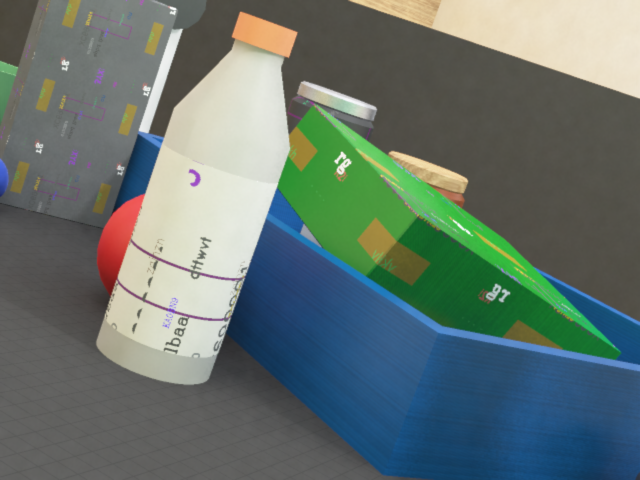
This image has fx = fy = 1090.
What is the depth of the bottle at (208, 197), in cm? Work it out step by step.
Actual span ~ 18.4 cm
Edge pixels: (149, 376), (267, 21)
Span in the image = sqrt((267 - 149)**2 + (376 - 21)**2) = 374 px
Depth = focal length * actual span / span in the image = 1090 * 18.4 / 374 = 53.6 cm
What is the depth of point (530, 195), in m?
1.36
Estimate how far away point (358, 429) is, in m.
0.55
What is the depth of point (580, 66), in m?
4.28
